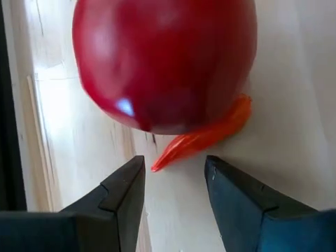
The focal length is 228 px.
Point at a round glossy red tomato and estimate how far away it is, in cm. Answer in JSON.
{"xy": [163, 59], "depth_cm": 6.0}
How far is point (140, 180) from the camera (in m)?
0.086
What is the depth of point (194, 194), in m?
0.111
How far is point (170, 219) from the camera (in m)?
0.116
